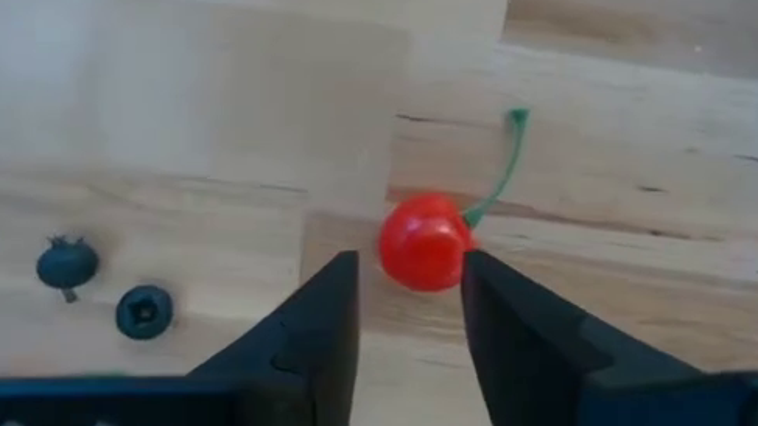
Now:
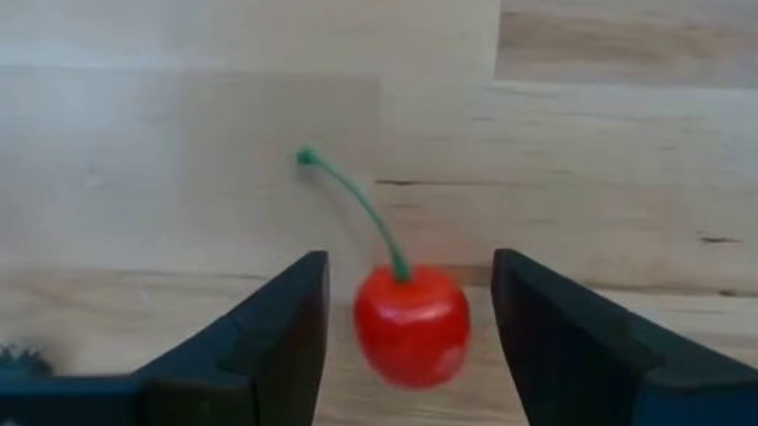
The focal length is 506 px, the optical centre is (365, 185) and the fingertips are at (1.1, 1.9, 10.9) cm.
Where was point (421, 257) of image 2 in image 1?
[424, 182]
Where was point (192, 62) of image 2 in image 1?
[259, 2]
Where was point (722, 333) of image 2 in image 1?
[648, 265]
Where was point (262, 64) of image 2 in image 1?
[315, 11]
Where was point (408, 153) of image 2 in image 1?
[424, 95]
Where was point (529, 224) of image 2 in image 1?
[513, 163]
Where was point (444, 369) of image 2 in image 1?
[444, 278]
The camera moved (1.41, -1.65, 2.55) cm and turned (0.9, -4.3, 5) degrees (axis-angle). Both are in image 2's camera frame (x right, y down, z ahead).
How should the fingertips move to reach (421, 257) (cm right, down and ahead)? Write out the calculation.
Match in image 1: (424, 182)
Lens distortion: small
Without the rotation = (424, 182) rotated by (-0.9, 4.3, -5) degrees = (463, 183)
Disparity in y = 183 - 257 = -74 px
Pixels from centre = 183 - 185 = -2 px
Depth = (focal length × move down - pixels from centre × move ahead) / disparity = (506 × (-1.65) - (-2) × 2.55) / (-74) = (-834.9 - (-5.1)) / (-74) = -829.8 / (-74) = 11.2 cm
Right of the camera = (x - centre x) × depth / focal length = (421 - 365) × 11.2 / 506 = 1.2 cm
Down from the camera = (y - centre y) × depth / focal length = (257 - 185) × 11.2 / 506 = 1.6 cm
From the fingertips = (right, down, depth) - fingertips = (1.2, 1.6, 11.2) - (1.1, 1.9, 10.9) = (0.1, -0.3, 0.3) cm
Between the fingers? yes
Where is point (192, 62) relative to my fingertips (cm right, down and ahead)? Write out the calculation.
Match in image 1: (259, 2)
Lens distortion: small
Without the rotation = (259, 2) rotated by (-0.9, 4.3, -5) degrees = (284, 21)
Disparity in x = 284 - 192 = 92 px
Pixels from centre = 284 - 365 = -81 px
Depth = (focal length × move right - pixels from centre × move ahead) / disparity = (506 × 1.41 - (-81) × 2.55) / 92 = (713.46 - (-206.55)) / 92 = 920.01 / 92 = 10.0 cm
Right of the camera = (x - centre x) × depth / focal length = (192 - 365) × 10.0 / 506 = -3.4 cm
Down from the camera = (y - centre y) × depth / focal length = (62 - 185) × 10.0 / 506 = -2.4 cm
From the fingertips = (right, down, depth) - fingertips = (-3.4, -2.4, 10.0) - (1.1, 1.9, 10.9) = (-4.5, -4.3, -0.9) cm
Between the fingers? no
